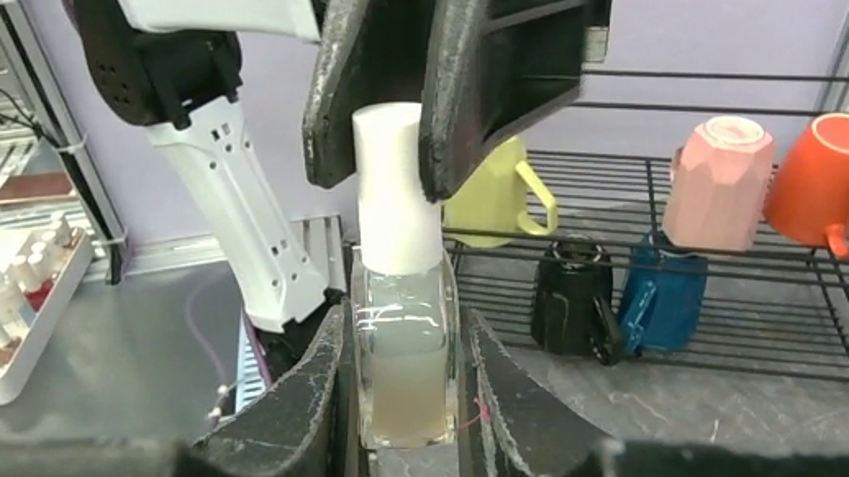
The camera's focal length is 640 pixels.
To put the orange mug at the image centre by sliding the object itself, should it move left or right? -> Left.
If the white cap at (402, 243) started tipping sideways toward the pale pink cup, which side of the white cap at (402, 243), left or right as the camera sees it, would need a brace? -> Right.
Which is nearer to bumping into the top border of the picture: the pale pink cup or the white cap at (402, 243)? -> The pale pink cup.
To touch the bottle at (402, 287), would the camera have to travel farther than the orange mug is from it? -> No.
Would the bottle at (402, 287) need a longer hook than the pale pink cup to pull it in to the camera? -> No.
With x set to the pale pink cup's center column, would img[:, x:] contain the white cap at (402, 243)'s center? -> No.
